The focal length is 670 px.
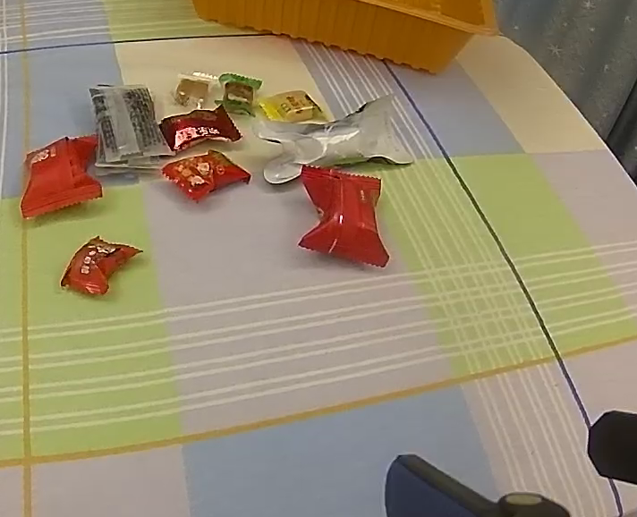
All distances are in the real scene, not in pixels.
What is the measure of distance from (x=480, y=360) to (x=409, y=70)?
0.946 feet

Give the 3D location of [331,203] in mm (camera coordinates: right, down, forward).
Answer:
(8, -32, 390)

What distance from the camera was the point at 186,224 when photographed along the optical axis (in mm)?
386

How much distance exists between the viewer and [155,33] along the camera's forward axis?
52.5cm

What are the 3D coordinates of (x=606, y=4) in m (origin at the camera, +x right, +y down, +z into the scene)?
(0.646, -0.544, 1.288)

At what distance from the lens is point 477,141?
0.50 metres

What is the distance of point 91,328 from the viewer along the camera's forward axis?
32.6 cm

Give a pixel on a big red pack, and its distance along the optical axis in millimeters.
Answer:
(342,214), 373 millimeters

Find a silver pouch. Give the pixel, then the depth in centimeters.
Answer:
(342, 140), 43.5 centimeters

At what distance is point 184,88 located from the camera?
0.46m

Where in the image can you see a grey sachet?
[124,120]

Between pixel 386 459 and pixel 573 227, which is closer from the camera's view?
pixel 386 459

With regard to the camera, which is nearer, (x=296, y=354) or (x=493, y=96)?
(x=296, y=354)

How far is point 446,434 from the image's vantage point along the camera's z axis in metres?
0.33

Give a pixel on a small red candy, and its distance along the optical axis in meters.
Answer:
[97,266], 0.334 meters

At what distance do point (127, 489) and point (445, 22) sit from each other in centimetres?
39.7

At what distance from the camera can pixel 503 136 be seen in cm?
51.7

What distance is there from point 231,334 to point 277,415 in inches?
2.02

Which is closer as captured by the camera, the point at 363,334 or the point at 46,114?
the point at 363,334

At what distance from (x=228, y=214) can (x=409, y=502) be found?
0.956 ft

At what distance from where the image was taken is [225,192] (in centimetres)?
41.1

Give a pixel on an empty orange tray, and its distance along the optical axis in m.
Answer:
(409,20), 0.502 m
